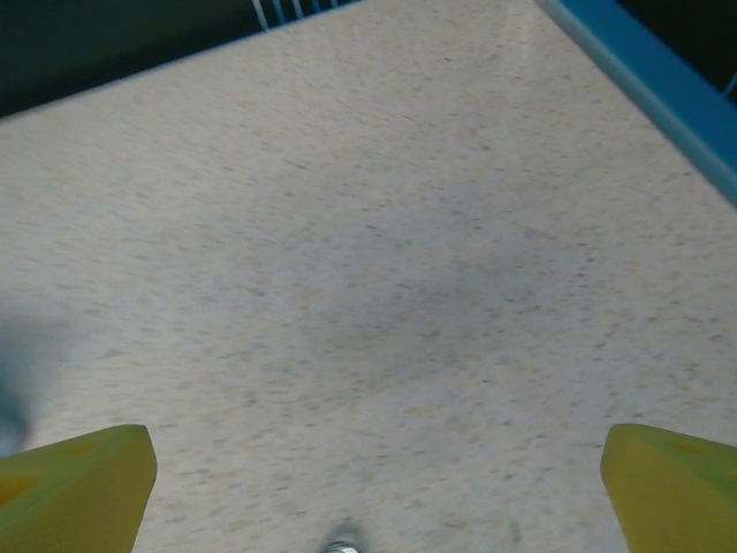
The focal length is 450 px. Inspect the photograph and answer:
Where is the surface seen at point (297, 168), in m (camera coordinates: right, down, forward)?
(-0.055, -0.085, 0.341)

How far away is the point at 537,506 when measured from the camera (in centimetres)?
21.3

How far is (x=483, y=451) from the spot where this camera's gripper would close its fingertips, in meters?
0.156

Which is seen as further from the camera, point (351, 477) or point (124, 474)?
point (351, 477)

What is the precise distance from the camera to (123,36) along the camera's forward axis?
420 mm

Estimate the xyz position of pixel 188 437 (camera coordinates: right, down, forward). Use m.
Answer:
(-0.103, 0.088, 0.253)

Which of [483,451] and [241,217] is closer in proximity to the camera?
[483,451]

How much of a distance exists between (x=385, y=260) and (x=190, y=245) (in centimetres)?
14.0

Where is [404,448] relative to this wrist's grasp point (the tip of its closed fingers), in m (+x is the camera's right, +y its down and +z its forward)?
(0.017, 0.053, 0.141)

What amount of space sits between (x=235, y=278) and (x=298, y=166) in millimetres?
101

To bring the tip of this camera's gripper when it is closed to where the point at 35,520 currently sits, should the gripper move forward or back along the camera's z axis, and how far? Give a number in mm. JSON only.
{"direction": "back", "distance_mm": 29}

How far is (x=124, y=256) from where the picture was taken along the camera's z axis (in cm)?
32.2

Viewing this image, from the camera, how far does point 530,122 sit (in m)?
0.332

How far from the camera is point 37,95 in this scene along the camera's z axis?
43.8cm

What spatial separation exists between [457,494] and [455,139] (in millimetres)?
239

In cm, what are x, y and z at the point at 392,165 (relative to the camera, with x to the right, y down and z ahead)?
(1.6, -8.5, 33.0)

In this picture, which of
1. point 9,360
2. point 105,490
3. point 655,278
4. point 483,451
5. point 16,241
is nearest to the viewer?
point 105,490

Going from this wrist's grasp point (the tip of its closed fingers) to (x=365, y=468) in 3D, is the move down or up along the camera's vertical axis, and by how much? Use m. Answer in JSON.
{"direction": "down", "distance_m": 0.062}

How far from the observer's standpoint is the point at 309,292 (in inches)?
11.32

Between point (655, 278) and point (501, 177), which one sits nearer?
point (655, 278)

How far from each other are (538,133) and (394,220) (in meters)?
0.127

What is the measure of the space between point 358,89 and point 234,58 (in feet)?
0.445

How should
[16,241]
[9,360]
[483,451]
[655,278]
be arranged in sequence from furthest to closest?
[16,241] → [9,360] → [655,278] → [483,451]

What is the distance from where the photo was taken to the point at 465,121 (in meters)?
0.341

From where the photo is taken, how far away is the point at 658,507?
7.7 centimetres

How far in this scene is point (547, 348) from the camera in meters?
0.249

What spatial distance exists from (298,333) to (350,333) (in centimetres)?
3.2
